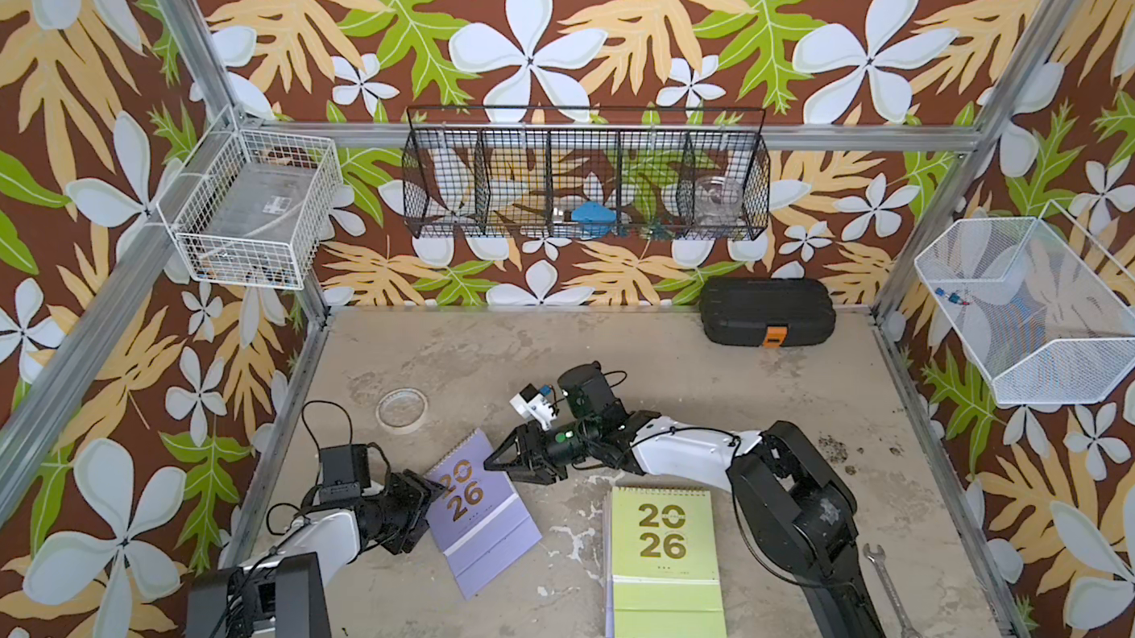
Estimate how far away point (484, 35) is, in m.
0.85
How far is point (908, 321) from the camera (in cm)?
119.5
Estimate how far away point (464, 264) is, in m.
1.19
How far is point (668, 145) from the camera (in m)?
0.95
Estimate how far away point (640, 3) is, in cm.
81.0
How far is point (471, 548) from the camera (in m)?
0.89
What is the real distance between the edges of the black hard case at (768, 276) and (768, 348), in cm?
16.8
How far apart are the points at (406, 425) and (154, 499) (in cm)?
38.5
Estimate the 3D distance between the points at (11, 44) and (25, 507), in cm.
45.5
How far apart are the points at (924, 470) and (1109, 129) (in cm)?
54.6
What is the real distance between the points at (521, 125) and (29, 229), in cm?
63.2
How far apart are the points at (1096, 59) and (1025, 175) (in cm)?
16.2
